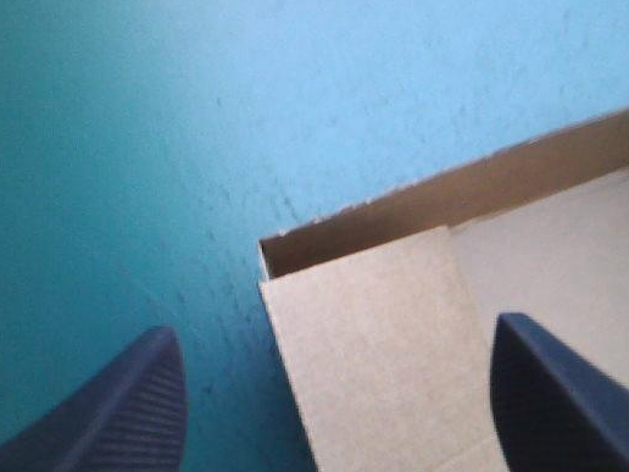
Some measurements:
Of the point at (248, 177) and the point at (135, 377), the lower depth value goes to the point at (135, 377).
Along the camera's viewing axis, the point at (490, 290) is 33.2 cm out.
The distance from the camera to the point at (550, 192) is 33.4 cm.
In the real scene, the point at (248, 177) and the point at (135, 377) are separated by 25.4 cm, point to point.
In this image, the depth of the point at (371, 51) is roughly 35.2 cm.
